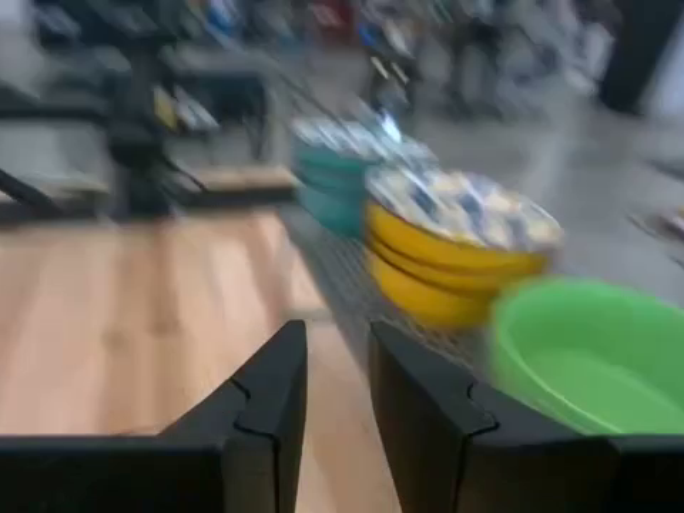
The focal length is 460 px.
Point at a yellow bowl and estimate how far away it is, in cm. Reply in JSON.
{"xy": [435, 250], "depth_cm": 25.2}
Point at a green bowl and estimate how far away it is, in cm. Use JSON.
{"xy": [609, 358], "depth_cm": 25.2}
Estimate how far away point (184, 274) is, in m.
0.593
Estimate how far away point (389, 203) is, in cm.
27.7
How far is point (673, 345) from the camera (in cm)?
23.6
